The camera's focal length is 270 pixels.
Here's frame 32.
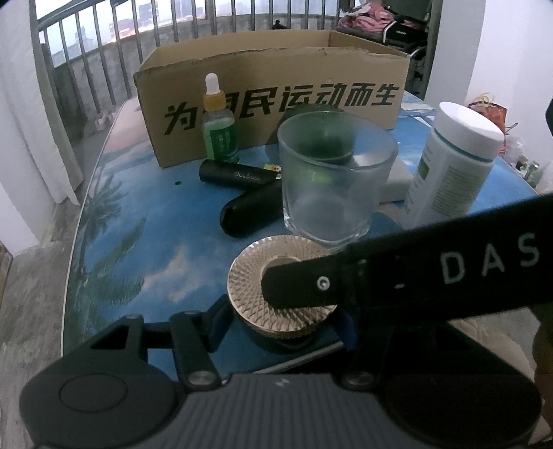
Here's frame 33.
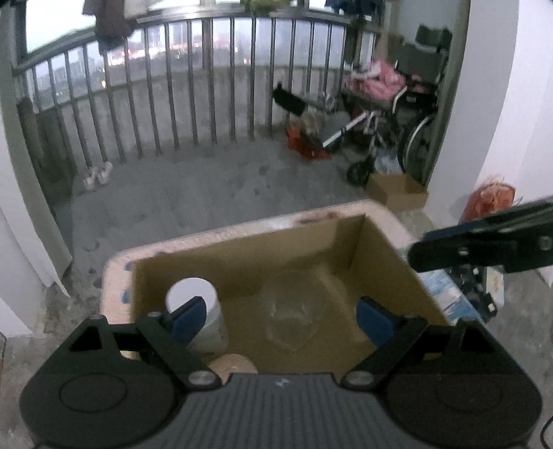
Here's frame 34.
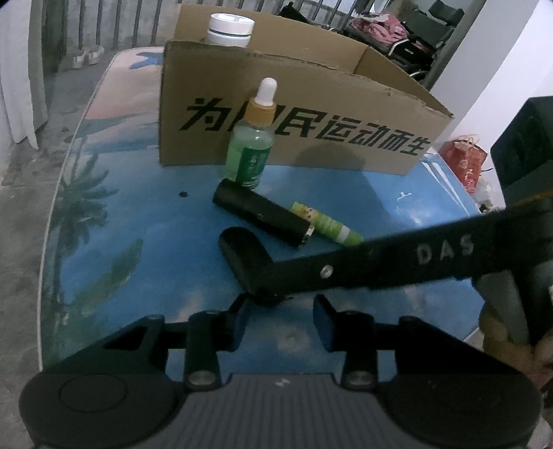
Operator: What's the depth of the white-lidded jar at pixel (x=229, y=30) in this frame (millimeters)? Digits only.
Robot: 234
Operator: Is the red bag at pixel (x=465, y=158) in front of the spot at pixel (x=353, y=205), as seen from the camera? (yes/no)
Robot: No
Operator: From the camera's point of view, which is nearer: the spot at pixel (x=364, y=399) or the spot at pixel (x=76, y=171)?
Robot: spot at pixel (x=364, y=399)
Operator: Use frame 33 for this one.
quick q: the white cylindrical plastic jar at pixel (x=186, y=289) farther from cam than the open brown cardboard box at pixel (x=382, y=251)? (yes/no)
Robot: No
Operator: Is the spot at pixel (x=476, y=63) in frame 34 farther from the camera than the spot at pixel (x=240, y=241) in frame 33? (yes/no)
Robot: Yes
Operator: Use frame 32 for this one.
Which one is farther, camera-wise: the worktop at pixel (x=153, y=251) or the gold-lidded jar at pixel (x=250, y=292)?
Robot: worktop
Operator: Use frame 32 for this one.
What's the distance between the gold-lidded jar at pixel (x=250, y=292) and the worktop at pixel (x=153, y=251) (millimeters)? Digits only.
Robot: 117
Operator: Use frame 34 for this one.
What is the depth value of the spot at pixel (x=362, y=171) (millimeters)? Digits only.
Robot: 308
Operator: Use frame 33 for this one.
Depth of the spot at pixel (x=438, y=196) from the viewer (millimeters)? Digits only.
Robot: 1286
